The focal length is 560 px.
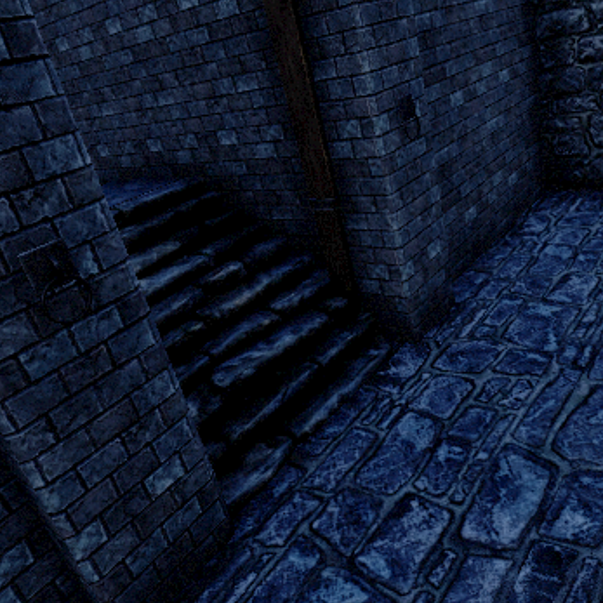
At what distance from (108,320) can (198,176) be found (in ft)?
14.5

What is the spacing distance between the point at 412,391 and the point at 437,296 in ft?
4.58

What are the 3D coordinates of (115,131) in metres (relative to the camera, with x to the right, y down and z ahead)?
(-2.62, -2.45, 8.09)

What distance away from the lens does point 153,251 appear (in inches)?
245

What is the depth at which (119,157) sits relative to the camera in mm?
8354

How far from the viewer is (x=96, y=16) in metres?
7.16

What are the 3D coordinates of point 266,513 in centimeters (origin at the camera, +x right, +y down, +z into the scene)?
(-25, 162, 436)

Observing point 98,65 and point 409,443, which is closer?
point 409,443

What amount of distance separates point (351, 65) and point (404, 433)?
327cm

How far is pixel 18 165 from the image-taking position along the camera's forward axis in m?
2.85

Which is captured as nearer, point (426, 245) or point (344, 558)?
point (344, 558)

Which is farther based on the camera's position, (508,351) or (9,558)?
(508,351)

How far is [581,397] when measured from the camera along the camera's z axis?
4579 millimetres

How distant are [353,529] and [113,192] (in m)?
5.60

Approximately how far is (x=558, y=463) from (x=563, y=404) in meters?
0.70

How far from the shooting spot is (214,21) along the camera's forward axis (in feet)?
19.5

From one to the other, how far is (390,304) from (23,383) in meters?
3.81

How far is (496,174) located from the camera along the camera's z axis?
304 inches

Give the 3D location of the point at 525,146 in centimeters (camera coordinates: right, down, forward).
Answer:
(355, -244, 842)

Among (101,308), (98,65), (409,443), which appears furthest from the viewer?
(98,65)

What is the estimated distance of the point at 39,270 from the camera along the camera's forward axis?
2972mm

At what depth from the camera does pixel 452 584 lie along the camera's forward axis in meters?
3.42

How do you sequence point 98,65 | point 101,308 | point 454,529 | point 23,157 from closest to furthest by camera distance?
1. point 23,157
2. point 101,308
3. point 454,529
4. point 98,65
